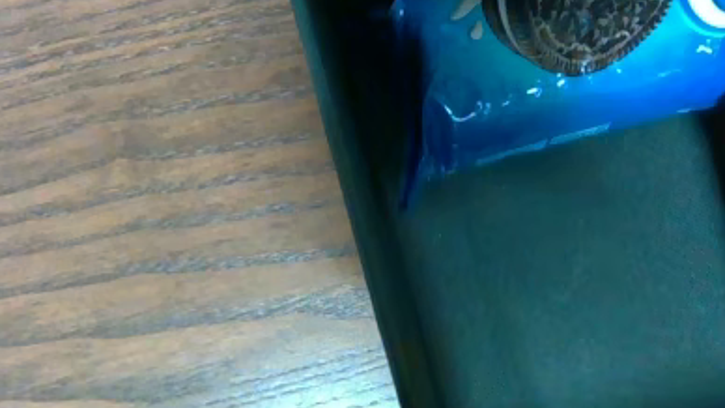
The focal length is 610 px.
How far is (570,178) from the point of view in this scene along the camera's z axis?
163 millimetres

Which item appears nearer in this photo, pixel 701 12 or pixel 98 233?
pixel 701 12

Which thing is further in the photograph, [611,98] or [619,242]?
[619,242]

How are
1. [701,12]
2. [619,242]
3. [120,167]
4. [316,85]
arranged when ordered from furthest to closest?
1. [120,167]
2. [619,242]
3. [701,12]
4. [316,85]

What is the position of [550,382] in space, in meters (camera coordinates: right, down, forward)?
(0.052, 0.050, 0.163)

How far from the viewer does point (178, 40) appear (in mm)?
180

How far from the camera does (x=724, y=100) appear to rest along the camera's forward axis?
133mm

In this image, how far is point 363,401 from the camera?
0.17 m

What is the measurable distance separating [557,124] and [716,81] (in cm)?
3.7

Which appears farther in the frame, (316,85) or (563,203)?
(563,203)

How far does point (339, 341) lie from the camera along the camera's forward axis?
0.569ft

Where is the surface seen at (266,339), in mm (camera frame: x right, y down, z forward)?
(-27, 39, 176)

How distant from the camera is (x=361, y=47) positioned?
0.14m

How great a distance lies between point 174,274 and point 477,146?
99 millimetres

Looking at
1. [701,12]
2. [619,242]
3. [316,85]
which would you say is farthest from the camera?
[619,242]

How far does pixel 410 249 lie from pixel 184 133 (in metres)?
0.07

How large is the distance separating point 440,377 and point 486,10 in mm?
98

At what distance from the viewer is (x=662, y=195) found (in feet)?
0.52

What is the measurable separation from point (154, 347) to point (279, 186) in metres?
0.06

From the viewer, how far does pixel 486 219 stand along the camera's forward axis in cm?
16.6

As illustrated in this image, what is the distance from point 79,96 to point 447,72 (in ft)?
0.38

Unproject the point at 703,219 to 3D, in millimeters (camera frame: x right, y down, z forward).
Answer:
(94, 4, 158)

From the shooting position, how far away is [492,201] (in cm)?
16.6
